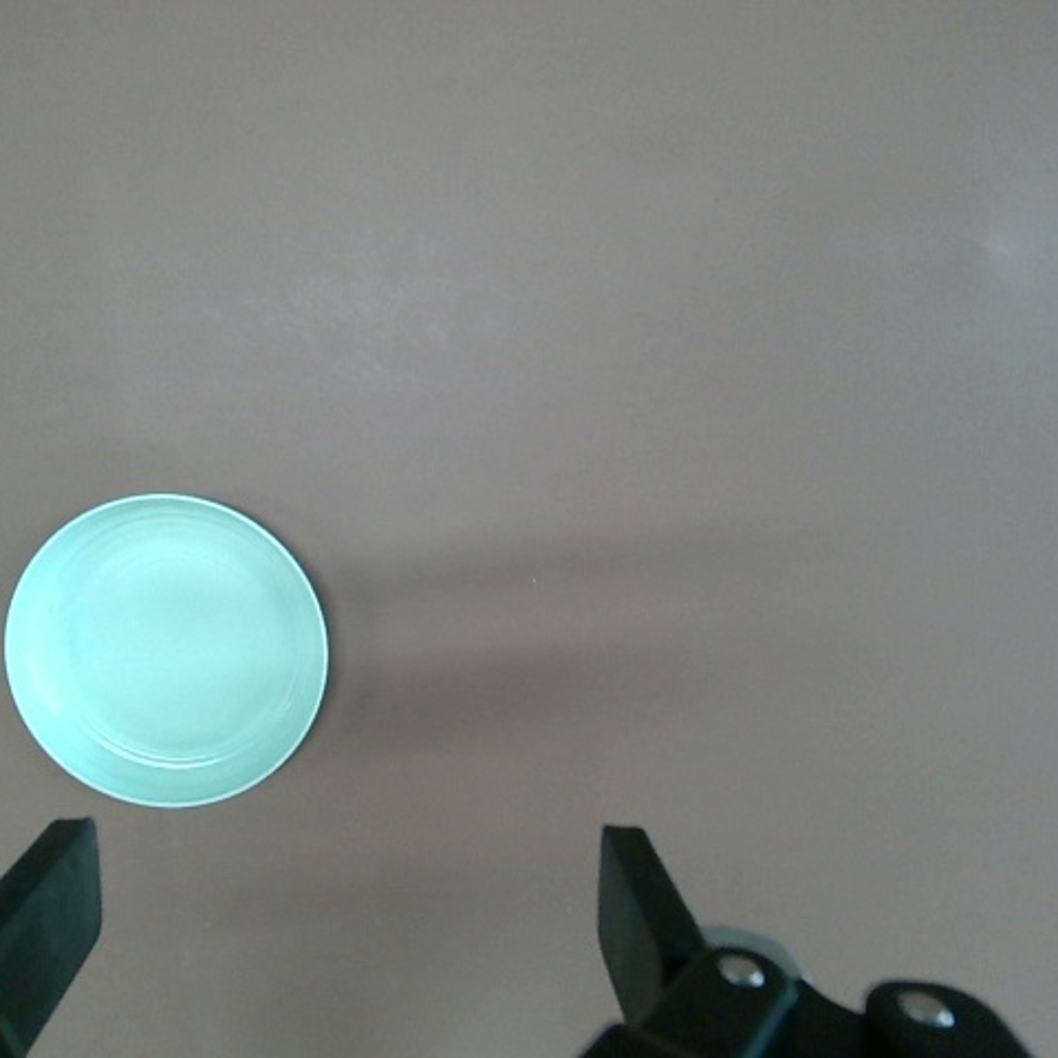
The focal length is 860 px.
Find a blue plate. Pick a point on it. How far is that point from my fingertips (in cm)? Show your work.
Where the fingertips would meet: at (357, 843), depth ≈ 16.4 cm
Blue plate: at (166, 627), depth ≈ 54.3 cm
Forward = object depth - fingertip depth = 54.3 - 16.4 = 37.9 cm
Right of the fingertips ≈ -14.6 cm
Down from the fingertips ≈ 0.1 cm
Total distance = √(forward² + right² + down²) = √(37.9² + (-14.6)² + 0.1²) = 40.6 cm
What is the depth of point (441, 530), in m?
0.539
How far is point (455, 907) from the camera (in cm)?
57.0
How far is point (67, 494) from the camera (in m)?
0.536
